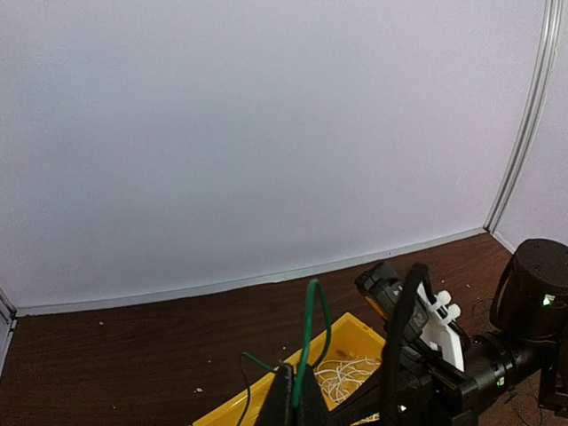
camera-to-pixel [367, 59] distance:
38.5 cm
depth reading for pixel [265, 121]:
39.7 cm
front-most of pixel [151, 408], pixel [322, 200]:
Pixel [151, 408]
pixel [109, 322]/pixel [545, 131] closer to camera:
Pixel [109, 322]
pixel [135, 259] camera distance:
45.1 cm
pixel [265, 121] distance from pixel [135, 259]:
30.7 cm
